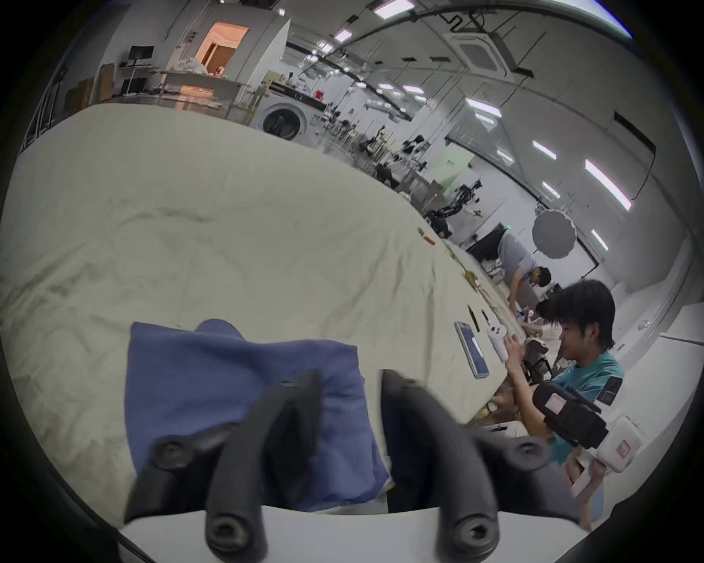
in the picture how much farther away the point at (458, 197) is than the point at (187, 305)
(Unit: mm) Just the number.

3724

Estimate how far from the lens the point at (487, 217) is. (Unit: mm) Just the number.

3978

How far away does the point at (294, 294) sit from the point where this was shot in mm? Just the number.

271

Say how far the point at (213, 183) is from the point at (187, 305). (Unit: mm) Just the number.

271

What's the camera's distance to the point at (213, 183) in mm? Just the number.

311

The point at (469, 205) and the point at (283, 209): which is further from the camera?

point at (469, 205)

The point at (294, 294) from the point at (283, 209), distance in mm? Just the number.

208

